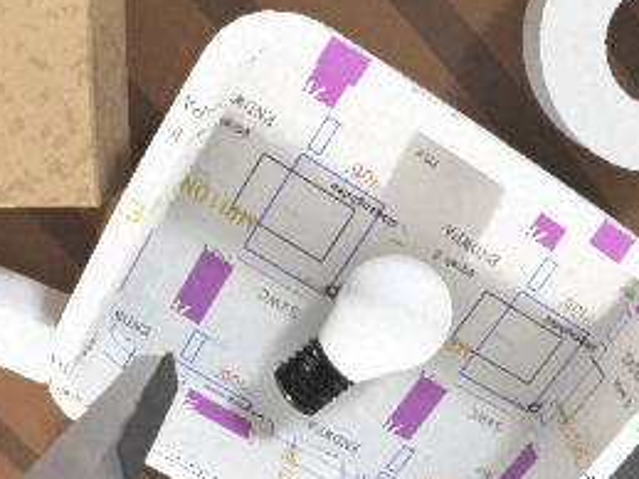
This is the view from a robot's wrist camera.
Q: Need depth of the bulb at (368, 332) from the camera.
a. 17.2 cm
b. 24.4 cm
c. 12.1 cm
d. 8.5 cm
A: a. 17.2 cm
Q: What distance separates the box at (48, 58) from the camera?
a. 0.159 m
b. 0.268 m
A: a. 0.159 m
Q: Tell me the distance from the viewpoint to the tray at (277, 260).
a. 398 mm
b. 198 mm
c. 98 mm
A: b. 198 mm
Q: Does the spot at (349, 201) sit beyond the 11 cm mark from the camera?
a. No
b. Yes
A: b. Yes
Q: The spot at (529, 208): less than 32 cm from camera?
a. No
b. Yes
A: b. Yes
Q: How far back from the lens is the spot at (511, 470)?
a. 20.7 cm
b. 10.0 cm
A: a. 20.7 cm
